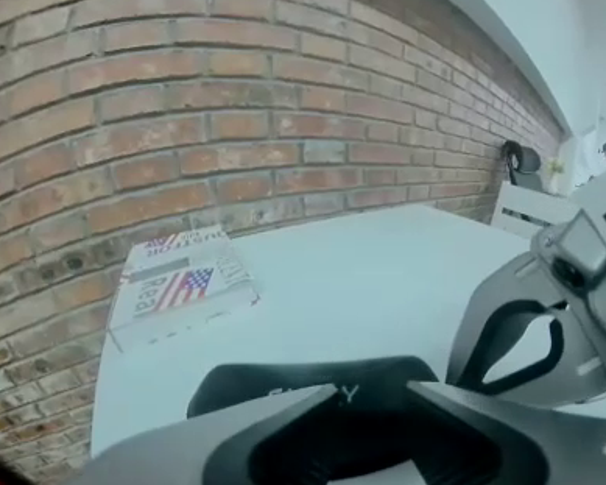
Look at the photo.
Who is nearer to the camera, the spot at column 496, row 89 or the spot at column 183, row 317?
spot at column 183, row 317
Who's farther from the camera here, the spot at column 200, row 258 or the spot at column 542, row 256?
spot at column 200, row 258
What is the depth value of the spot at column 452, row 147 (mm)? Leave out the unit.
727
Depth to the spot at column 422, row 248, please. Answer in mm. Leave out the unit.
398
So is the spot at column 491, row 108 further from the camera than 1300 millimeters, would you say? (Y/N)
N.
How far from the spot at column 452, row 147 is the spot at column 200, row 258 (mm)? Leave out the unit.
869
